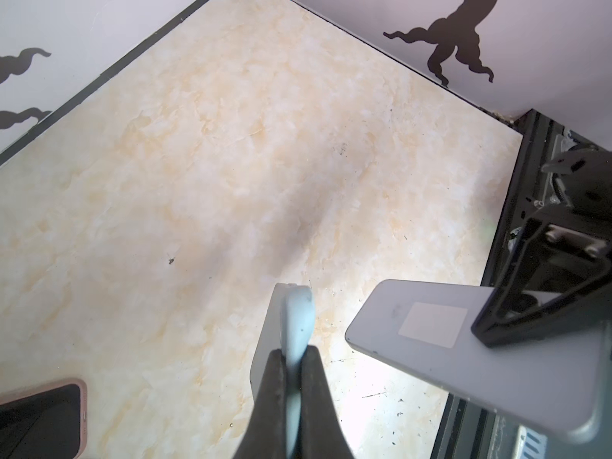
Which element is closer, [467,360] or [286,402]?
[286,402]

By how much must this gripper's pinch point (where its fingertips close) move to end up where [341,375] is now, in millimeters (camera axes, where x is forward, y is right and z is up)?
(253, 52, -133)

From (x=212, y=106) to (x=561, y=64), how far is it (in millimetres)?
650

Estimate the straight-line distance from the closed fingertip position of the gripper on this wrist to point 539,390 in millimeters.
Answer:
116

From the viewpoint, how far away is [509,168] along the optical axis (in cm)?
51.5

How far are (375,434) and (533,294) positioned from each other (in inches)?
10.94

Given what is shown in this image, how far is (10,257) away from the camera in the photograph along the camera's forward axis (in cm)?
31.4

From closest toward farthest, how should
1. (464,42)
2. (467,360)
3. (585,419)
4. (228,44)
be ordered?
1. (585,419)
2. (467,360)
3. (228,44)
4. (464,42)

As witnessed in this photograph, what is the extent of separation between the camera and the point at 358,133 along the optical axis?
47.9 cm

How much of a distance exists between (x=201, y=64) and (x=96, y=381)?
0.50m

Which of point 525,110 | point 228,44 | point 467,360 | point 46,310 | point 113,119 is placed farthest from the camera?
point 525,110

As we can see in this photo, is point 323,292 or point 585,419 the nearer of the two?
point 585,419

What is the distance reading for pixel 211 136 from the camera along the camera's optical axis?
423 mm

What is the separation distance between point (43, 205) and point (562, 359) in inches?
21.45

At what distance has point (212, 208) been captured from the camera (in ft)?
1.26

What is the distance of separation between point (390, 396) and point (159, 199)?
415 millimetres

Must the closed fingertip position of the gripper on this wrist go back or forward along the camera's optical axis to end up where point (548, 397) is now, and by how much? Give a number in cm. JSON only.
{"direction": "forward", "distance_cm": 2.5}

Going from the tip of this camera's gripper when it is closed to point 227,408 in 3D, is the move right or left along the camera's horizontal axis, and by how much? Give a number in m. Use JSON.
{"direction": "left", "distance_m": 0.090}

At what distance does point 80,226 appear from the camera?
1.122 feet

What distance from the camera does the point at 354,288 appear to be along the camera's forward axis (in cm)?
38.9

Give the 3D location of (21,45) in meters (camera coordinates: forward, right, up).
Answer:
(0.335, -0.416, 0.251)

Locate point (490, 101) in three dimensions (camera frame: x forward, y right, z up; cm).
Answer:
(60.6, 41.8, 27.3)

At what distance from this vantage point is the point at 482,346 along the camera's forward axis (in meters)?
0.15

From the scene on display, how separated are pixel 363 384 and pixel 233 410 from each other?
0.17 m

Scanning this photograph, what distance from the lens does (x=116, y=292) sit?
1.072ft

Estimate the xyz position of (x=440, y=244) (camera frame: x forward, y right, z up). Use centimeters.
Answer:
(43.7, 21.6, -2.2)

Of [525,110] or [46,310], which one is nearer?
[46,310]
